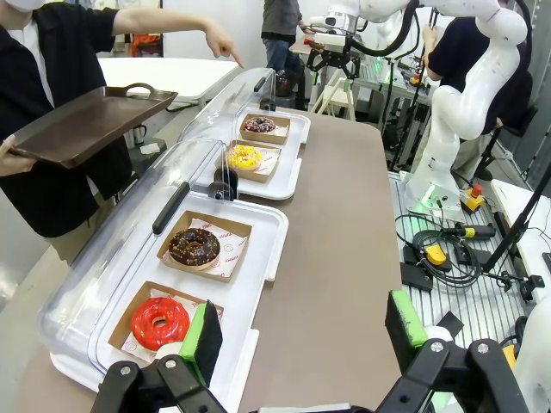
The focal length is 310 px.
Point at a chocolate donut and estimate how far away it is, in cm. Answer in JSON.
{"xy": [194, 247], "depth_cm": 54.2}
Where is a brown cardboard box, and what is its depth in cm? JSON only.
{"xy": [238, 228], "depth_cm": 60.0}
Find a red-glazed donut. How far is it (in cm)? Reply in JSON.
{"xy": [159, 323], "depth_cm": 43.3}
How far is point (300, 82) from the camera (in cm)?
258.2
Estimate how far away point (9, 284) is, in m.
1.307
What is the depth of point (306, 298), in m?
0.528
